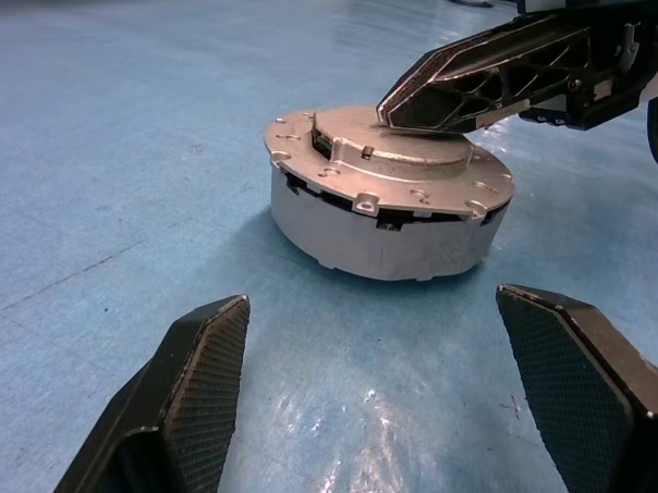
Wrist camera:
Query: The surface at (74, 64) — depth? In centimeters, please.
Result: 30.0 centimeters
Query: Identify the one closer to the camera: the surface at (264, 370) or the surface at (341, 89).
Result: the surface at (264, 370)
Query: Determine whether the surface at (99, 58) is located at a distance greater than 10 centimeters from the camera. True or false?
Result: true
